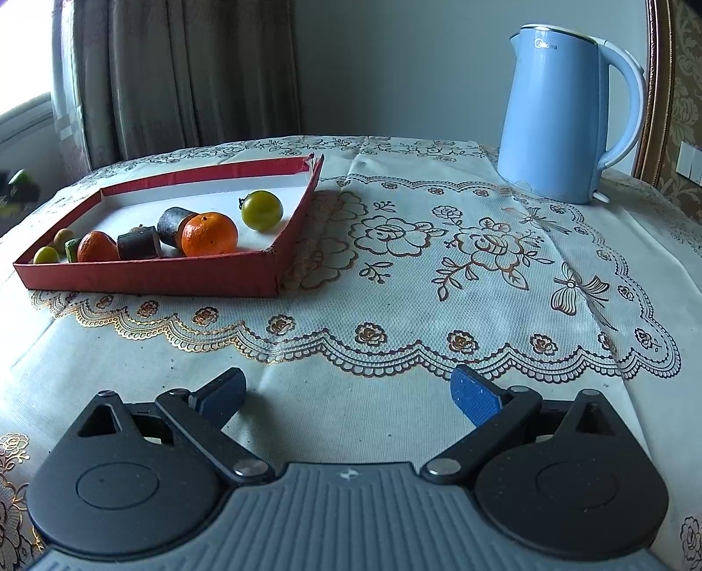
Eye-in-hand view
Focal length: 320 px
Q: How far is point column 519, row 206 from me, looking through this camera?
A: Around 316 mm
Q: Which is at a greater distance from the camera, point column 602, row 353 or point column 282, row 99?
A: Point column 282, row 99
Q: How much distance separates the camera from point column 514, row 220?
A: Around 289 mm
Q: what is distance of point column 455, row 377 to the camera
A: Around 140 mm
Q: What distance is there between point column 519, row 206 and point column 455, row 377?
A: Around 260 mm
Q: Which is nearer to us in this shot, point column 292, row 176 or point column 253, row 108?
A: Point column 292, row 176
